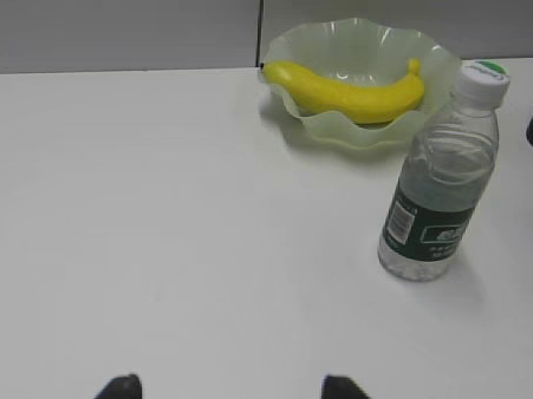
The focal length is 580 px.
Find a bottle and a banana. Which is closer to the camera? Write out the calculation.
Bottle: at (439, 176), depth ~ 39.9 cm
Banana: at (345, 90), depth ~ 59.6 cm
Depths: 39.9 < 59.6
Answer: bottle
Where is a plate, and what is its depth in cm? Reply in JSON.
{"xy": [441, 58], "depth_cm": 63.2}
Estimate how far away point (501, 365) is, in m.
0.415
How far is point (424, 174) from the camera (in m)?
0.405
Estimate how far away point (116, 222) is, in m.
0.514
